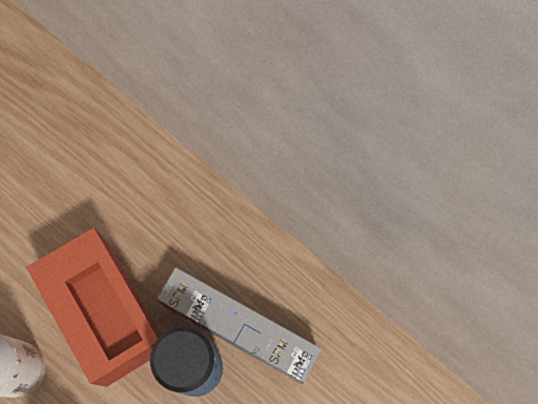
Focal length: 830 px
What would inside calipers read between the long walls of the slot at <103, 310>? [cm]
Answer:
around 3.5 centimetres
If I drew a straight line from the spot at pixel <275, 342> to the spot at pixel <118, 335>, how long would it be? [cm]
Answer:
around 14.5 centimetres
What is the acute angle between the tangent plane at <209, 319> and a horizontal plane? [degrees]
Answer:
around 1 deg
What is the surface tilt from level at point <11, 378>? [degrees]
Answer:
around 89 deg
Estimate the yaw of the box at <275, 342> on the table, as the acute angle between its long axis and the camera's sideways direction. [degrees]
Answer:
around 29 deg
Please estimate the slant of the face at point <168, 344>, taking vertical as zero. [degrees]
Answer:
around 90 deg
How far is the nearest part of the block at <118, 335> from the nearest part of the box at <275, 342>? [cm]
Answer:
around 1.5 centimetres
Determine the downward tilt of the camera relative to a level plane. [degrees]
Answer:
around 75 deg
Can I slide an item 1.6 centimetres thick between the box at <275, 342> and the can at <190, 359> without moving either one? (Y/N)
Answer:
N
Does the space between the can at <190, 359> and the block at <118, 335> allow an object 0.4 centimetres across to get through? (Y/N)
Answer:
Y
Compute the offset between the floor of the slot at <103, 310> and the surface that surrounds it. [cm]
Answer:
around 2.4 centimetres
